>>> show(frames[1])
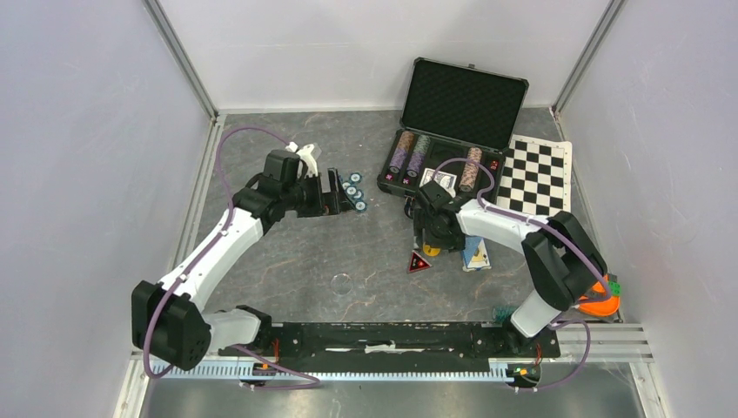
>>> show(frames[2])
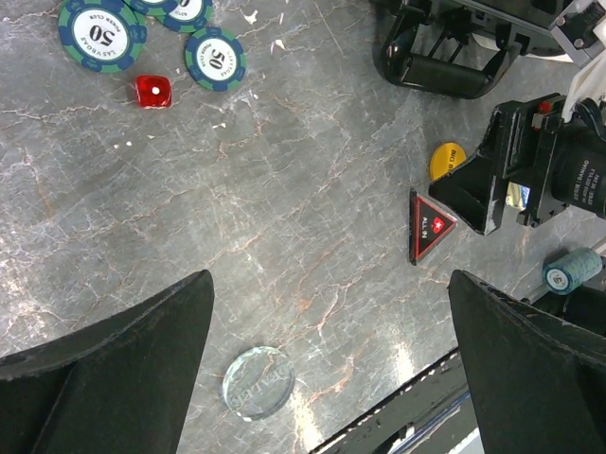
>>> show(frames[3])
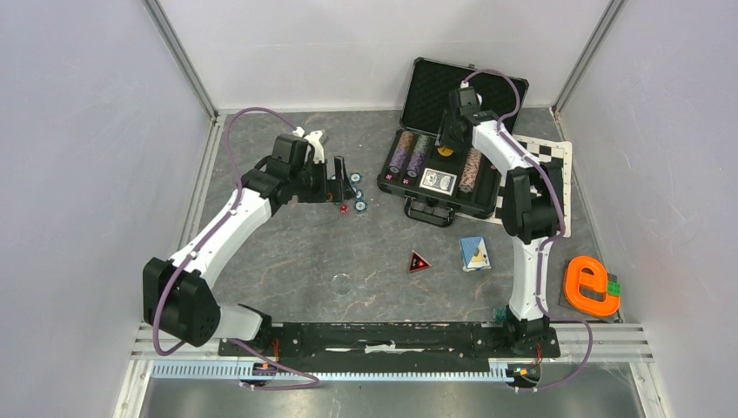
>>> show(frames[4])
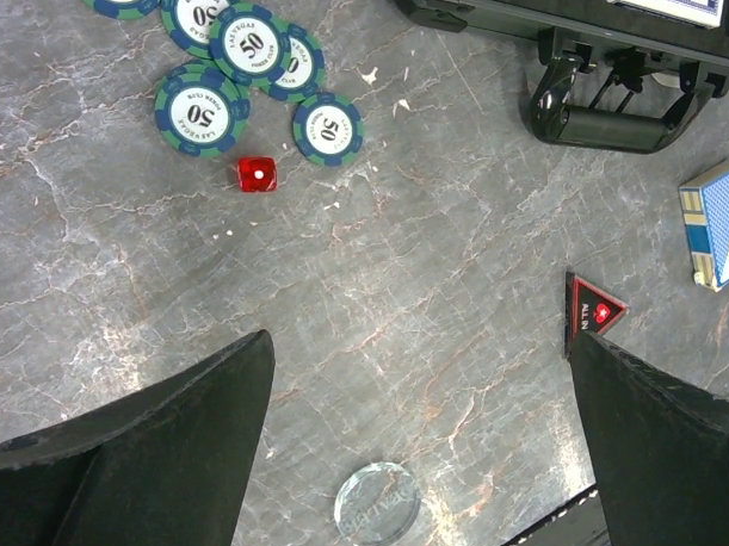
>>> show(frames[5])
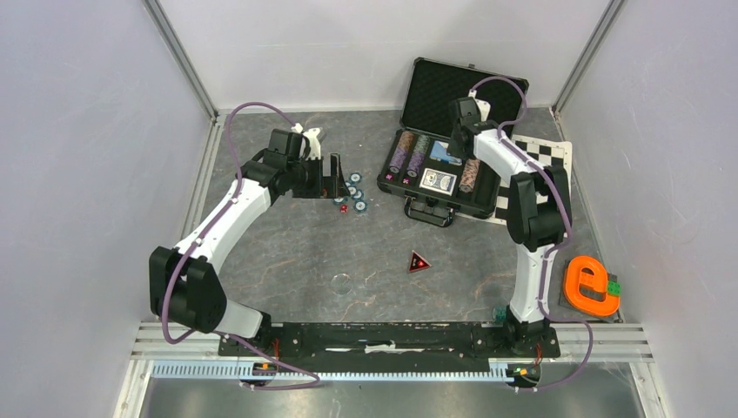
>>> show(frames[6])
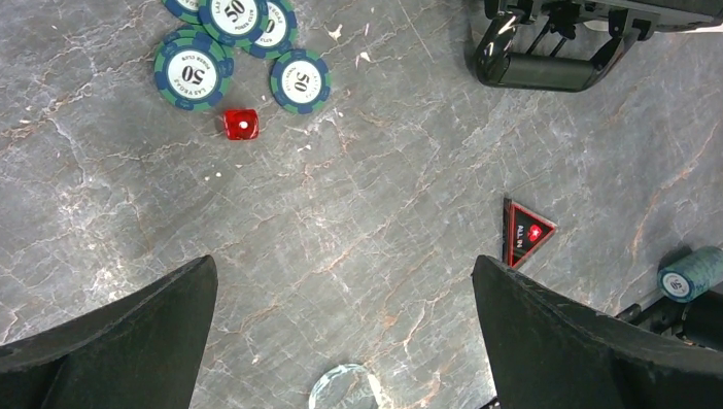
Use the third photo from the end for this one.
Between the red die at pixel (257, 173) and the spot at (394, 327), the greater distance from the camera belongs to the spot at (394, 327).
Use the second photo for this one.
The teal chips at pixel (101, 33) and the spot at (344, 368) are 30.7 cm apart.
